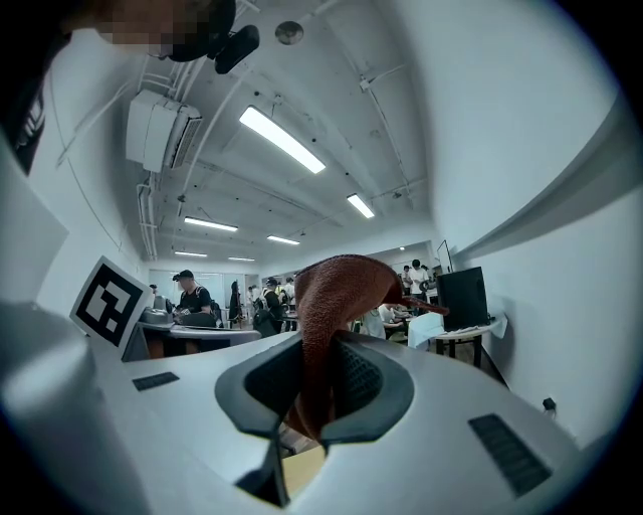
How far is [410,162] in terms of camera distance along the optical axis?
222.5cm

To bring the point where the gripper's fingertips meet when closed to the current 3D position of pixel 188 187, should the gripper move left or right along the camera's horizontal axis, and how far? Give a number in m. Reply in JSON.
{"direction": "left", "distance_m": 2.806}

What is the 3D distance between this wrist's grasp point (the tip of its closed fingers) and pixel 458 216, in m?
2.389

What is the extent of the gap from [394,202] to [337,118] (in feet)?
9.419

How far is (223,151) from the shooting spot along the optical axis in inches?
74.87

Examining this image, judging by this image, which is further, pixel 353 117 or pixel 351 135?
pixel 351 135

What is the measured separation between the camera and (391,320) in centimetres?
246.7

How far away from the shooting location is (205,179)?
2.433 meters

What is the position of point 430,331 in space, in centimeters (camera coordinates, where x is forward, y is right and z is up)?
(110.3, 100.1, -70.0)

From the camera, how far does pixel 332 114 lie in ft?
5.188

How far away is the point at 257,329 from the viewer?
1711 millimetres

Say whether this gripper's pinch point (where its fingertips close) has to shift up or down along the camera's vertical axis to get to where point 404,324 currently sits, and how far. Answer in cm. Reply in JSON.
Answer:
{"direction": "down", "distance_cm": 107.9}

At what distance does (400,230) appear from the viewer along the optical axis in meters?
4.204

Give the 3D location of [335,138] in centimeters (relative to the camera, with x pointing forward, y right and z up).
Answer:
(196.6, 23.3, 175.3)

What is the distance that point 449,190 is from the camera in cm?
157.9

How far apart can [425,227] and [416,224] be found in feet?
0.904

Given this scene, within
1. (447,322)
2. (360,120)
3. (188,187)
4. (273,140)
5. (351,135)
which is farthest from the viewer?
(188,187)

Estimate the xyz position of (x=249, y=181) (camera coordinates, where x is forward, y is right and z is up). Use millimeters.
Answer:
(2756, -1423, 1474)

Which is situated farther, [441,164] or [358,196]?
[358,196]

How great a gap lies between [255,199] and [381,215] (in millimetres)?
3713

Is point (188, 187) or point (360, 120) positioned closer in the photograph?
point (360, 120)

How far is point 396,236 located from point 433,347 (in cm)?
313.9

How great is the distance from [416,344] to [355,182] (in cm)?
314.2

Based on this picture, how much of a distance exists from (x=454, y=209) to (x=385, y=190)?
6.363ft

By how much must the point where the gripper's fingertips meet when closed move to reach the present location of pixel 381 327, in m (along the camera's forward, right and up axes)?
(1.950, 0.932, -1.050)

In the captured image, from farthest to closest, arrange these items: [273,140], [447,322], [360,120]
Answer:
[360,120]
[273,140]
[447,322]

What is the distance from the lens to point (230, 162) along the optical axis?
2197mm
